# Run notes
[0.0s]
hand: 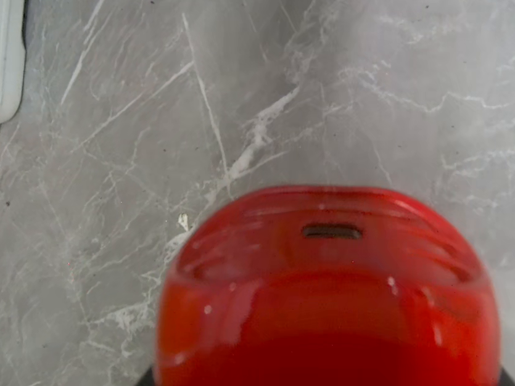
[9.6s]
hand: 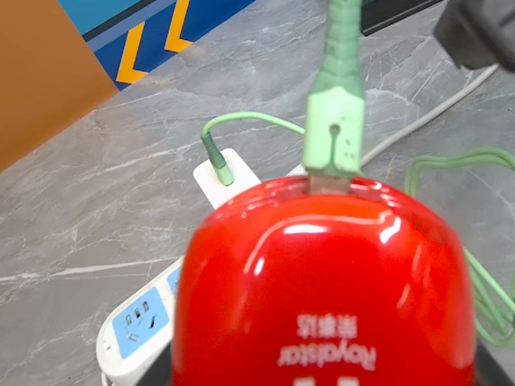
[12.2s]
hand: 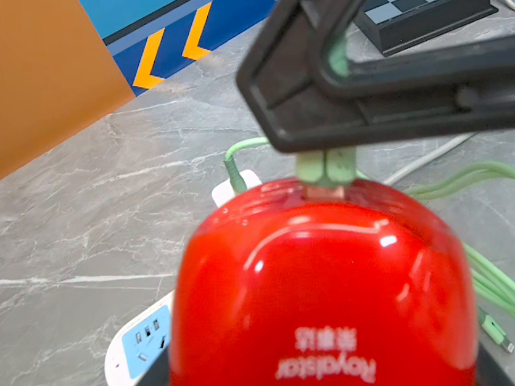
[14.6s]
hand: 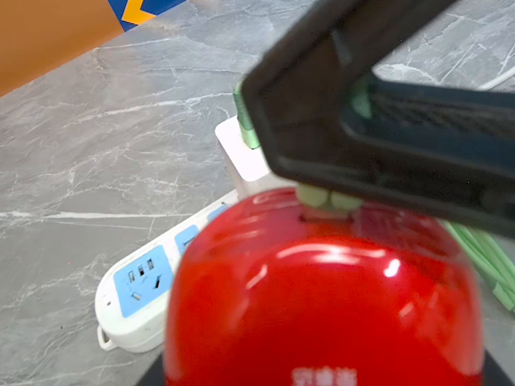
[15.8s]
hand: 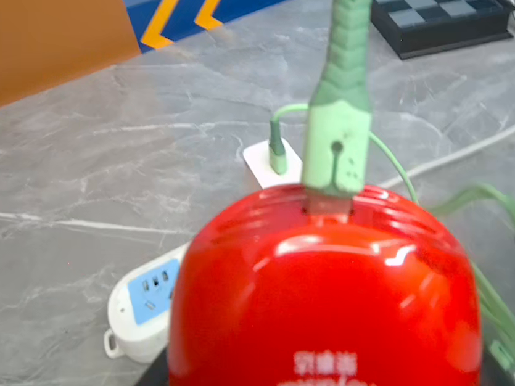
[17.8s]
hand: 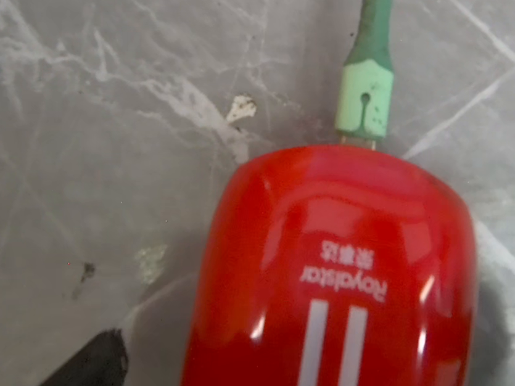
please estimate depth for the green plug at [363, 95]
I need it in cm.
9.4 centimeters
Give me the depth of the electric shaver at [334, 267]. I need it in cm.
7.4 centimeters
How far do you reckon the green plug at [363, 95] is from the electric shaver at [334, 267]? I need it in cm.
4.1 centimeters
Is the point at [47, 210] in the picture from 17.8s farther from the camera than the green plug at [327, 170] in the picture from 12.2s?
yes
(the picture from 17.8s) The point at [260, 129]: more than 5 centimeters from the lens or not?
yes
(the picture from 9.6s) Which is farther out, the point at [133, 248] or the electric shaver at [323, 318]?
the point at [133, 248]
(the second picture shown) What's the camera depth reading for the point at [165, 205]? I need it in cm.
41.8 centimeters
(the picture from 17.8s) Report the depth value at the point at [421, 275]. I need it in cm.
7.4 centimeters
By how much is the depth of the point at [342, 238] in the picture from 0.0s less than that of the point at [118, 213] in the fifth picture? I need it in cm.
32.8 centimeters
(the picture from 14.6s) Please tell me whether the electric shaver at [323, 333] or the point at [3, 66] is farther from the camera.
the point at [3, 66]
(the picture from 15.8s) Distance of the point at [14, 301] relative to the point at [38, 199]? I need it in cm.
9.9 centimeters
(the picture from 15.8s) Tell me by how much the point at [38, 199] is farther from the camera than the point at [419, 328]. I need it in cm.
35.6 centimeters
